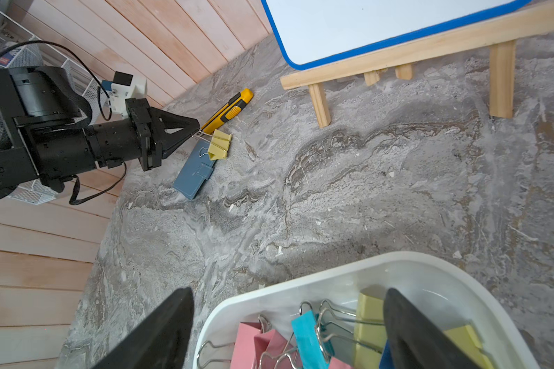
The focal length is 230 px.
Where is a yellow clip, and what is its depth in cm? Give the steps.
Location: (221, 140)
Edge pixels: (215, 160), (223, 132)
Size in pixels = √((223 − 215)² + (160 − 132)²) = 29 px
Real size ≈ 5.2 cm
Distance from the camera = focal length × real size / size in pixels = 230 × 5.2 / 29 = 41.2 cm
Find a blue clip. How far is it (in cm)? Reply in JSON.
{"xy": [195, 173], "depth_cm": 45.1}
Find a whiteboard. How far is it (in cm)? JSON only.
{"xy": [344, 9], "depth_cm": 21.4}
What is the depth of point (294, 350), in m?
0.21
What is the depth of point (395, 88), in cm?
29.1
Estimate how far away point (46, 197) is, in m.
0.56
